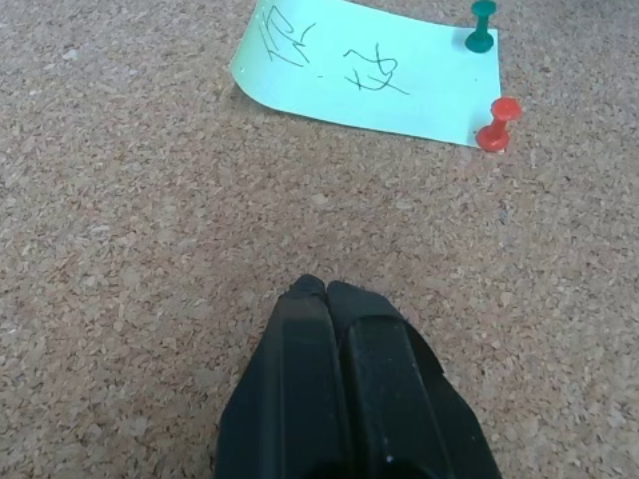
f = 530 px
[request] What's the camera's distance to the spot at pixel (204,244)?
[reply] 113 mm.
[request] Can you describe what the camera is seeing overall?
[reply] The view shows a speckled brown cork surface with a pale blue-green piece of paper pinned to it, its free end curling up. The paper has dark handwritten marks on it and is held at one end by two pins. A black gripper reaches in from the bottom of the picture.
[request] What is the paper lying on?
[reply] The paper is lying on a brown cork surface.
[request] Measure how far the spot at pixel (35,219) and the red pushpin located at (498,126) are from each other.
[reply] 111 mm.
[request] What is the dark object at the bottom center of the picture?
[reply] A black gripper
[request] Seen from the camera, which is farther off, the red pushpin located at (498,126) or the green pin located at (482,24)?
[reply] The green pin.
